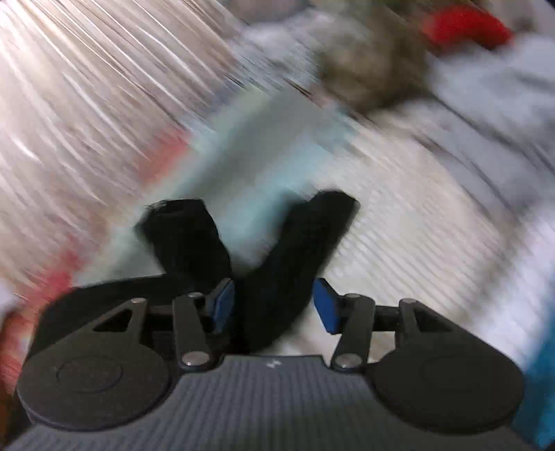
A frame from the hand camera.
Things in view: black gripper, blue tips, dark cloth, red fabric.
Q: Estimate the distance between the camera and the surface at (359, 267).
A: The estimated depth of the surface at (359, 267) from the camera is 20.2 cm.
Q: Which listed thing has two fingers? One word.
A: Gripper
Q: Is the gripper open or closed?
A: The gripper is open, with a gap between its two fingers.
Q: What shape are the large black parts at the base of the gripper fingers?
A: They are rounded, like discs.
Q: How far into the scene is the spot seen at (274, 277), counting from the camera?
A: From where the picture was taken, the spot seen at (274, 277) is about 24.8 cm away.
